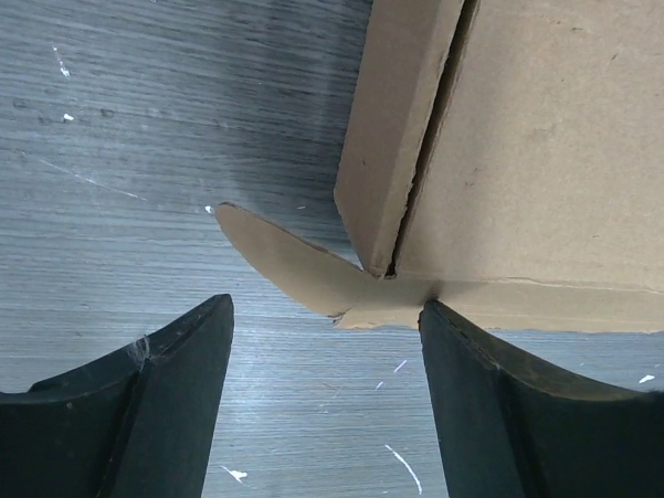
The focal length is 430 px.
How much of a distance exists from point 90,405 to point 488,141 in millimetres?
98

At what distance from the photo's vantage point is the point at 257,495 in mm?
289

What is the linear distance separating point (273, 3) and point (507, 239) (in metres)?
0.102

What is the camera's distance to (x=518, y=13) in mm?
91

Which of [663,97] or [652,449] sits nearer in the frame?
[652,449]

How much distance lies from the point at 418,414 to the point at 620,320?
139mm

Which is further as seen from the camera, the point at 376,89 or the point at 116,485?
the point at 376,89

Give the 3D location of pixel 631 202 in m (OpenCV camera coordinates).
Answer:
(0.085, -0.013, 0.123)

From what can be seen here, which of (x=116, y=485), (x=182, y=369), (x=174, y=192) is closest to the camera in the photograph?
(x=116, y=485)

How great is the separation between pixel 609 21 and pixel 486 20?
0.030m

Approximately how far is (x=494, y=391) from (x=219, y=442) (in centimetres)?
21.3

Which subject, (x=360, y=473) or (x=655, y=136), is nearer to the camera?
(x=655, y=136)

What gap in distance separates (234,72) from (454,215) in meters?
0.088

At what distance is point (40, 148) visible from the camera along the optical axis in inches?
5.79

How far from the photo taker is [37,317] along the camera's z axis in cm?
18.4

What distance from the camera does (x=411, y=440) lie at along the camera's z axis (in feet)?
0.932

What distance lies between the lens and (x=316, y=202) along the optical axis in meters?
0.177

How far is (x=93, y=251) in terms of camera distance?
0.171 m

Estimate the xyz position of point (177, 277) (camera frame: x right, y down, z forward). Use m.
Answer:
(-0.066, 0.012, 0.185)

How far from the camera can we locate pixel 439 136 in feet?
0.335

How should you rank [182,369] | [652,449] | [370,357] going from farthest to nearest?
[370,357] > [182,369] > [652,449]

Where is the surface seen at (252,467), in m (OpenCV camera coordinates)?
(-0.050, 0.138, 0.270)

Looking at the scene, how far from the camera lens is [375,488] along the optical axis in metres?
0.310
